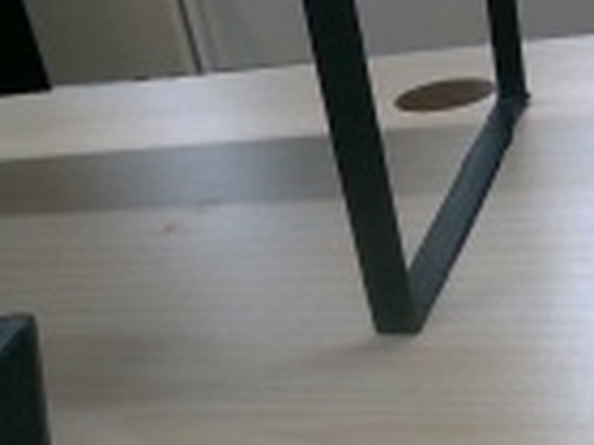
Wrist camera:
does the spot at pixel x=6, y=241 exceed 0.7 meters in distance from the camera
no
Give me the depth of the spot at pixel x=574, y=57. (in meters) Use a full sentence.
Measured from the camera, the spot at pixel x=574, y=57 is 0.579 meters away.
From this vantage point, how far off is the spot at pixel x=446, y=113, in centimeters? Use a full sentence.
Measured from the camera, the spot at pixel x=446, y=113 is 51.4 centimeters away.
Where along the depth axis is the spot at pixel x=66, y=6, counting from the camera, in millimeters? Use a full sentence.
Along the camera's viewing axis, the spot at pixel x=66, y=6 is 1841 millimeters out.
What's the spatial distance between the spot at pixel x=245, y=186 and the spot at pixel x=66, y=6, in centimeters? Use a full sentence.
The segment joining the spot at pixel x=245, y=186 and the spot at pixel x=66, y=6 has a length of 146.6 centimeters.
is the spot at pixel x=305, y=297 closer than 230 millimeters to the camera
no
